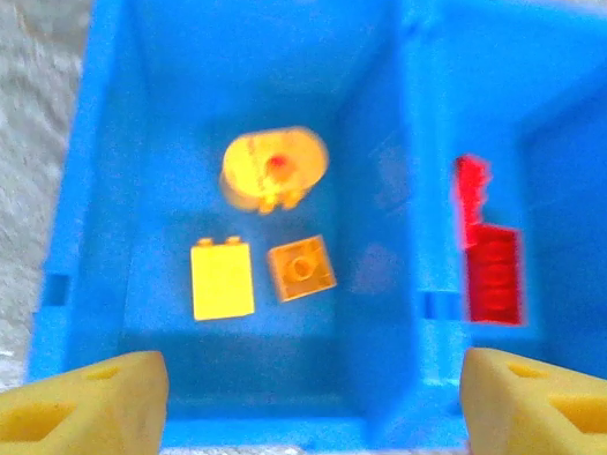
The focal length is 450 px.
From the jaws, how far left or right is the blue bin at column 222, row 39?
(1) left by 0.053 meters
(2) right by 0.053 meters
1
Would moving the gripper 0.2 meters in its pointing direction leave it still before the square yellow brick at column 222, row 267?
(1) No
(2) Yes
1
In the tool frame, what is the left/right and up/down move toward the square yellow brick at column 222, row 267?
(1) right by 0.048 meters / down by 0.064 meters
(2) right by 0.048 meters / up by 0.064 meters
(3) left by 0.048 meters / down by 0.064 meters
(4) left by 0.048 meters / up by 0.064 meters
3
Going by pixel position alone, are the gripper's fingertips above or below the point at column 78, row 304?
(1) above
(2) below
2
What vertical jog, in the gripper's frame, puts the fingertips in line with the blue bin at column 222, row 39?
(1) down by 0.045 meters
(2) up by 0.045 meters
2
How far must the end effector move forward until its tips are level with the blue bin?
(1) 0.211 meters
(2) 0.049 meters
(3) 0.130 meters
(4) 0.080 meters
1
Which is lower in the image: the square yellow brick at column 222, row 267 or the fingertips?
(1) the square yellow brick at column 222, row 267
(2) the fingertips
2
